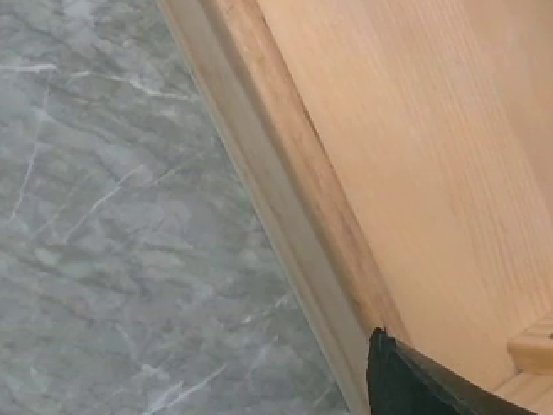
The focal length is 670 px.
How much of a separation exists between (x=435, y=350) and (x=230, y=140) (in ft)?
0.487

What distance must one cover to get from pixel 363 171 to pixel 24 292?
6.74 inches

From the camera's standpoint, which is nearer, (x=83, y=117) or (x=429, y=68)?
(x=83, y=117)

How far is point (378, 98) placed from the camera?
1.132 feet

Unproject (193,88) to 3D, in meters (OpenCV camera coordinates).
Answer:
(-0.039, -0.054, 0.307)

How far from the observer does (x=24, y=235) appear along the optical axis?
0.869ft

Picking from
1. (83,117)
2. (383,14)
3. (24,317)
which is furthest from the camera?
(383,14)

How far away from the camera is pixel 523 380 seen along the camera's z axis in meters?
0.349

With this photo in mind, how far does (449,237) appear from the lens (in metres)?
0.353

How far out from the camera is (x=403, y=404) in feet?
0.404

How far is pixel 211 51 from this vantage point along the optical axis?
0.282m

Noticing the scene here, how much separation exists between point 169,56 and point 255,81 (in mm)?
60

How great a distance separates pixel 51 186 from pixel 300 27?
5.62 inches

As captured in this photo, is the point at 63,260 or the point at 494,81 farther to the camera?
the point at 494,81

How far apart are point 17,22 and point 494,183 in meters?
0.252

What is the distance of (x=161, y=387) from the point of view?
0.282m

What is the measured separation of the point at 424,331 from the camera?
339 mm

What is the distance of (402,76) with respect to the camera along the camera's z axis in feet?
1.158

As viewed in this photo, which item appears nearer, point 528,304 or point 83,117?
point 83,117

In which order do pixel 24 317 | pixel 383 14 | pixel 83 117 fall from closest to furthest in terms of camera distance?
1. pixel 24 317
2. pixel 83 117
3. pixel 383 14

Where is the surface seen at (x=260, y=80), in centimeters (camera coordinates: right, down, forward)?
(-0.7, -4.9, 26.4)

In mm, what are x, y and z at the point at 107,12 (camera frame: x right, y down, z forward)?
(-75, -86, 293)

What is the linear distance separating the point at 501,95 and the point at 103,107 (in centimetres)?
21.7
